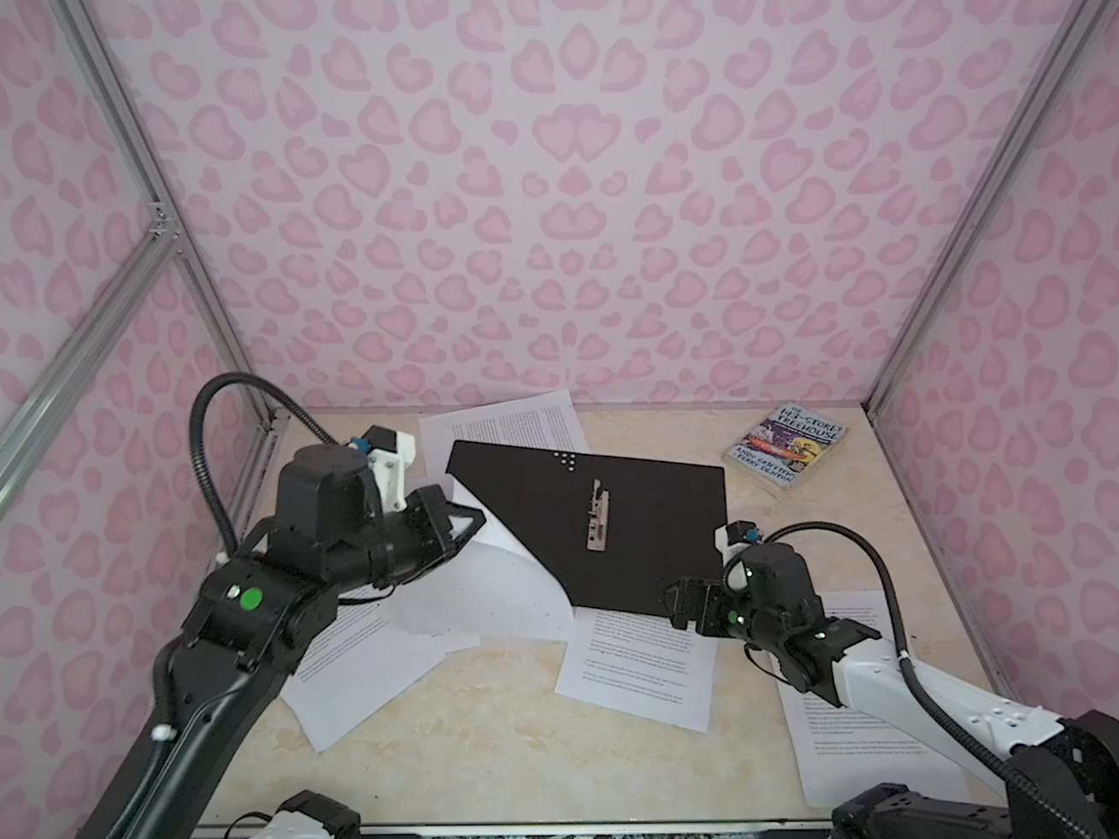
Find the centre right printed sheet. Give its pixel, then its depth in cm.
(648, 666), 90.8 cm
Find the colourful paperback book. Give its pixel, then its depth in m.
(786, 444), 1.147 m
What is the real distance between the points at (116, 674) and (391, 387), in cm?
63.5
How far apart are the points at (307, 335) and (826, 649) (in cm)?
95.0
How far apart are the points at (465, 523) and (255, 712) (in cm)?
26.6
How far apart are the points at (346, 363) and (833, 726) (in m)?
0.981
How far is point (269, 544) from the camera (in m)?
0.495
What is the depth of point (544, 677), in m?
0.898
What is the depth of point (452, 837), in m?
0.779
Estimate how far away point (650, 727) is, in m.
0.861
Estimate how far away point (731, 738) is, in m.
0.849
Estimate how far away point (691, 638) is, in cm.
93.7
